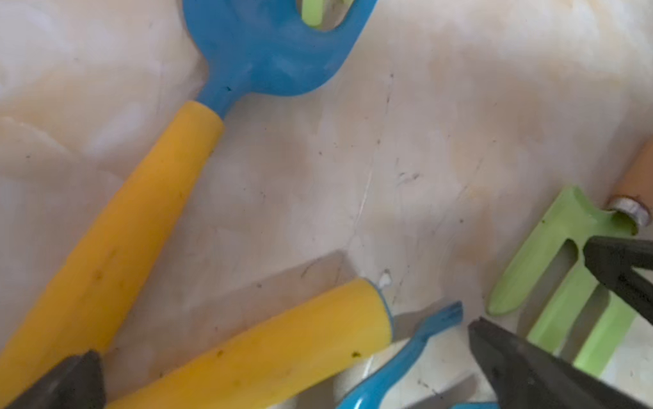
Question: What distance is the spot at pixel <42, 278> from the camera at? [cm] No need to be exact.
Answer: 14 centimetres.

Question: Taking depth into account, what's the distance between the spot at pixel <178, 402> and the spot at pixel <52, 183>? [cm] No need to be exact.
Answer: 8 centimetres.

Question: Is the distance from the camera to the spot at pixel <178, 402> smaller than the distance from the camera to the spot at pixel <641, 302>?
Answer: Yes.

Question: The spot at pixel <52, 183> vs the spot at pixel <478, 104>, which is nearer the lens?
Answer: The spot at pixel <52, 183>.

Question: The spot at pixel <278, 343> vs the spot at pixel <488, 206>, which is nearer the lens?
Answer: The spot at pixel <278, 343>.

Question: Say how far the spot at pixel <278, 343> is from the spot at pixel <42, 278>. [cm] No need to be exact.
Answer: 8 centimetres.

